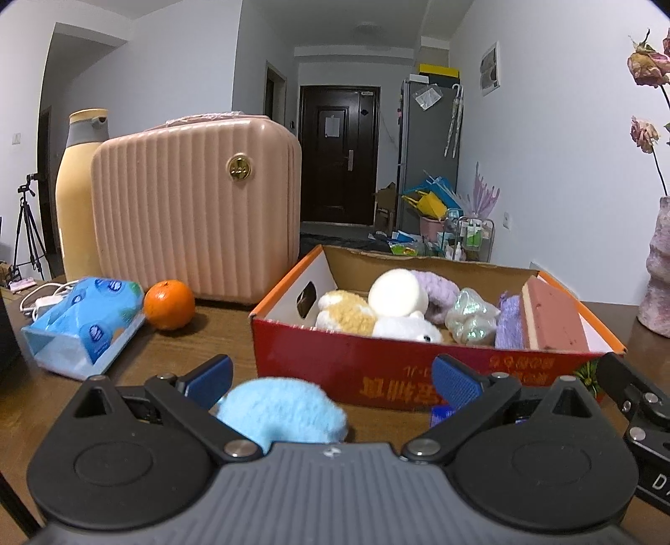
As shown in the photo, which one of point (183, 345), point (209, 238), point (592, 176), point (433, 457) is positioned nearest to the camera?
point (433, 457)

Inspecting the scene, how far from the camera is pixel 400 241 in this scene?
272.0 centimetres

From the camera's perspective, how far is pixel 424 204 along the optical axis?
2413 millimetres

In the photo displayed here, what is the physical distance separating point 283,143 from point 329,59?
4.513 m

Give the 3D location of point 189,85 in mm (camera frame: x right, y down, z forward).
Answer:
(-1251, -1693, 2129)

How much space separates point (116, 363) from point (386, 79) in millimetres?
4641

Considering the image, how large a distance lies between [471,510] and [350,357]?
181 mm

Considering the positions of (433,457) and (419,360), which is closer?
(433,457)

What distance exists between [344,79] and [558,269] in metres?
4.032

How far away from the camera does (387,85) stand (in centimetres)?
377.4

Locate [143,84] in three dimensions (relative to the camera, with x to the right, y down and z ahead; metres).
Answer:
(-1.796, -1.849, 2.132)

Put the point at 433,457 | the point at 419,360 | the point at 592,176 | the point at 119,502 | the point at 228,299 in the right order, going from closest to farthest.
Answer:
the point at 119,502 → the point at 433,457 → the point at 419,360 → the point at 228,299 → the point at 592,176

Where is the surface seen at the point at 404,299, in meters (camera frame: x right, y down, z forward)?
(0.070, 0.018, 0.302)

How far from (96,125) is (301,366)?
50.4cm

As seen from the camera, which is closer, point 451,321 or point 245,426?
point 245,426

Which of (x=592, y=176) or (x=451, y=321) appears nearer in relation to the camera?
(x=451, y=321)

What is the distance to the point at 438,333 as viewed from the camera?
0.890 ft

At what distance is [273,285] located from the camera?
372mm

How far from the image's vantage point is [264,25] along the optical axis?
2392 mm

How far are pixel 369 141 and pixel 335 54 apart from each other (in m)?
1.401

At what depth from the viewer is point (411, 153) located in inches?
102.17

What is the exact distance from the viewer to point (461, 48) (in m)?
2.158

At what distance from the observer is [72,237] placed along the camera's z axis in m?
0.380
